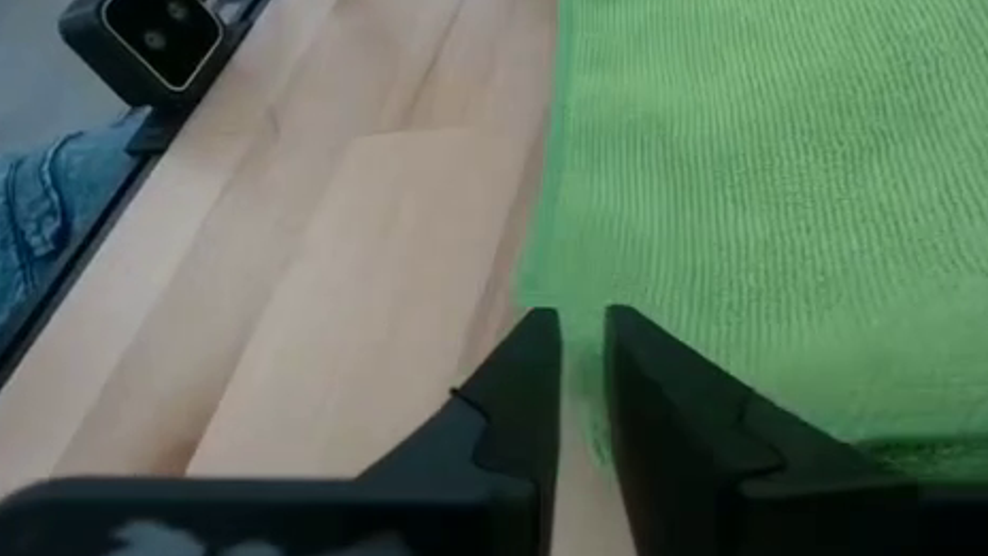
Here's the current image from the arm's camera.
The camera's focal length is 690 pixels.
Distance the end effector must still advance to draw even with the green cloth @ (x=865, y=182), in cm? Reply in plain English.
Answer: The forward offset of the green cloth @ (x=865, y=182) from the gripper's fingertips along the gripper's axis is 5.7 centimetres.
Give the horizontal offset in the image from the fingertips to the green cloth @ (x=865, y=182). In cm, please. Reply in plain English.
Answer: Compared with the fingertips, the green cloth @ (x=865, y=182) sits off to the side by 7.2 centimetres right.
